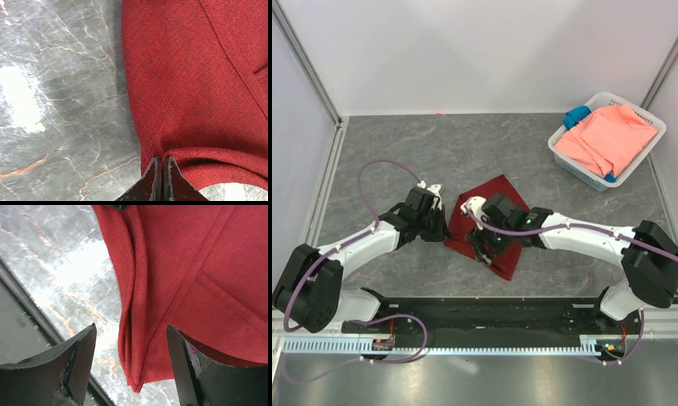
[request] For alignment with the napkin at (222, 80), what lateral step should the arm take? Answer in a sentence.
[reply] In the left-right direction, the napkin at (222, 80) is displaced from the claw by 46 millimeters to the right.
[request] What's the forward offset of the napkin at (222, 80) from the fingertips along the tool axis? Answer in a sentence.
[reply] Along the gripper's pointing direction, the napkin at (222, 80) lies ahead of the fingertips by 68 millimeters.
